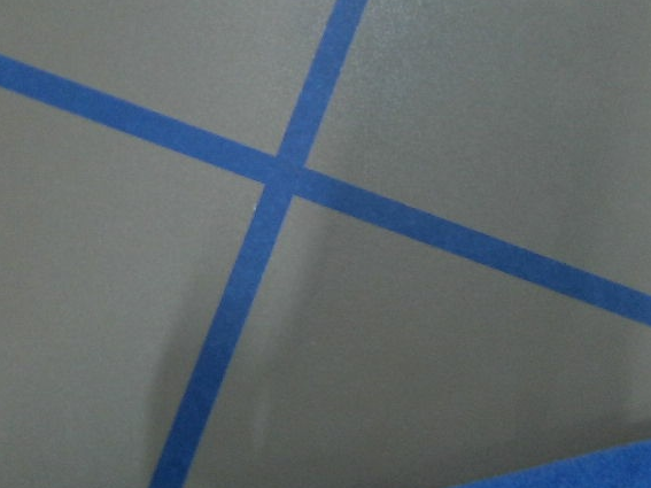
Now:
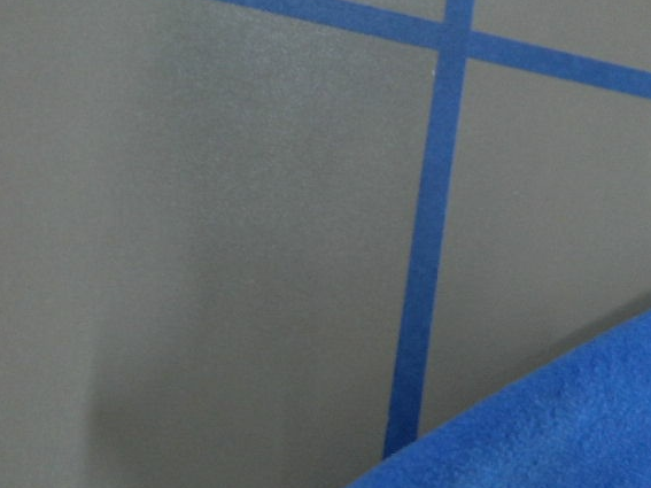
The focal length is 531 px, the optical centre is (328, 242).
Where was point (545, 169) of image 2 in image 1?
[351, 322]
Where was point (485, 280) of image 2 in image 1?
[259, 427]
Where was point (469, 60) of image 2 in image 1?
[295, 197]
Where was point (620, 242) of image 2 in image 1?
[417, 412]
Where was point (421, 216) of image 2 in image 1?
[207, 351]
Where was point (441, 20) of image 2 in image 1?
[275, 153]
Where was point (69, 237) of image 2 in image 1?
out of view
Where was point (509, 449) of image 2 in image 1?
out of view
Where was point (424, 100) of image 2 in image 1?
[237, 233]
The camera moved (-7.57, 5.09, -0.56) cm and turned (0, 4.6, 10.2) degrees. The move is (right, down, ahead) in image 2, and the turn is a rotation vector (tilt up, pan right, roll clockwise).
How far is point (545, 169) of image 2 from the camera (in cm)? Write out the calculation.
Same point in image 1: (351, 322)
Lens distortion: small
Corrected for the turn = (351, 322) rotated by (0, -4.6, -10.2) degrees = (322, 320)
Disparity in x = 322 - 545 = -223 px
Pixels from centre = 322 - 328 = -6 px
Depth = (focal length × move right - pixels from centre × move ahead) / disparity = (531 × (-7.57) - (-6) × (-0.56)) / (-223) = (-4019.67 - 3.36) / (-223) = -4023.03 / (-223) = 18.0 cm
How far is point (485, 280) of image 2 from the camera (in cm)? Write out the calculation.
Same point in image 1: (259, 427)
Lens distortion: small
Corrected for the turn = (259, 427) rotated by (0, -4.6, -10.2) degrees = (250, 442)
Disparity in x = 250 - 485 = -235 px
Pixels from centre = 250 - 328 = -78 px
Depth = (focal length × move right - pixels from centre × move ahead) / disparity = (531 × (-7.57) - (-78) × (-0.56)) / (-235) = (-4019.67 - 43.68) / (-235) = -4063.35 / (-235) = 17.3 cm
